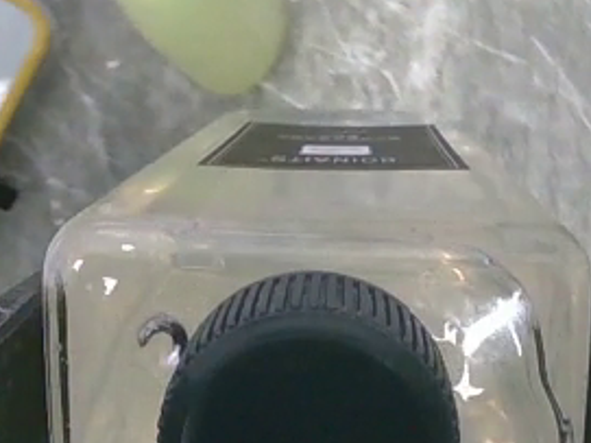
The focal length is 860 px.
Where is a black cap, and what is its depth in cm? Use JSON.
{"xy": [308, 415], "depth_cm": 9.2}
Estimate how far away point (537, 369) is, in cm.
10.9
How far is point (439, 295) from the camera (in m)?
0.108
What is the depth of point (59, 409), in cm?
11.2
